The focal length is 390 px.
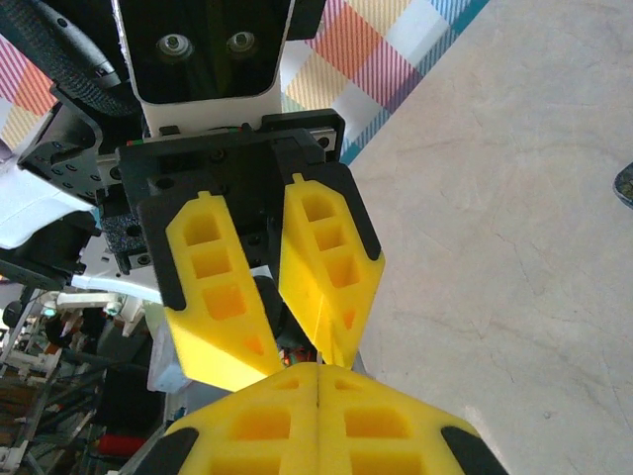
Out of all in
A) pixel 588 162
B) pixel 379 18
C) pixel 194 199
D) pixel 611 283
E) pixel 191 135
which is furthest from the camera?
pixel 379 18

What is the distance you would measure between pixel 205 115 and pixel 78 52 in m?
0.069

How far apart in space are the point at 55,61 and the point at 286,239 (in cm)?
13.0

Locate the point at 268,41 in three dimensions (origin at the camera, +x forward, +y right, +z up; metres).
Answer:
(0.113, -0.013, 0.058)

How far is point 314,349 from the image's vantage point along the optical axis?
585 millimetres

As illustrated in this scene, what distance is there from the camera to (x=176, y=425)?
65mm

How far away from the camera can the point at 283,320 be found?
0.563m

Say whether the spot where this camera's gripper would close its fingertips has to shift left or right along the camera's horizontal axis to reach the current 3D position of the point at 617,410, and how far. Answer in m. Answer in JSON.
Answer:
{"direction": "right", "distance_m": 0.225}

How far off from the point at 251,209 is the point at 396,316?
37.5 cm

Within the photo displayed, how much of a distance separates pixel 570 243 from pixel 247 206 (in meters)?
0.334

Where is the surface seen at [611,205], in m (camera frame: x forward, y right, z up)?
(0.345, 0.269, 0.030)

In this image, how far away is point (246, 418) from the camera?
0.070 metres

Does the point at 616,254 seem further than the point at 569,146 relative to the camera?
No

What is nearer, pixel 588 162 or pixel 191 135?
pixel 191 135

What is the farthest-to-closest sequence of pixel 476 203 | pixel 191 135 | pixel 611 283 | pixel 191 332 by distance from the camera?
pixel 476 203 > pixel 611 283 > pixel 191 135 > pixel 191 332

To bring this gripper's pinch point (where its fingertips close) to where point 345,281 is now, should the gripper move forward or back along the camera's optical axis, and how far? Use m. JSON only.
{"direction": "forward", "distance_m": 0.038}

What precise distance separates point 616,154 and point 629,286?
0.129m

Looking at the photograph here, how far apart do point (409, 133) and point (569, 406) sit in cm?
44.1

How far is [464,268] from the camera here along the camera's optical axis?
44.1cm

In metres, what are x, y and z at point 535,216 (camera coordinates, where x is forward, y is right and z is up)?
(0.398, 0.231, 0.023)

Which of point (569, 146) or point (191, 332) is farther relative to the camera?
point (569, 146)

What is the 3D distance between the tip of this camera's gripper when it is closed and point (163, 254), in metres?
0.058

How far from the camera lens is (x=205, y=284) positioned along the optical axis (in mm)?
111

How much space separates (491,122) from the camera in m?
0.497

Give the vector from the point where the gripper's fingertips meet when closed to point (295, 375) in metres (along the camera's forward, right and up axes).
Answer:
(-0.010, -0.005, 0.006)

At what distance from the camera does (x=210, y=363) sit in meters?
0.110

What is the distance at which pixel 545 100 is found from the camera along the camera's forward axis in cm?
44.4
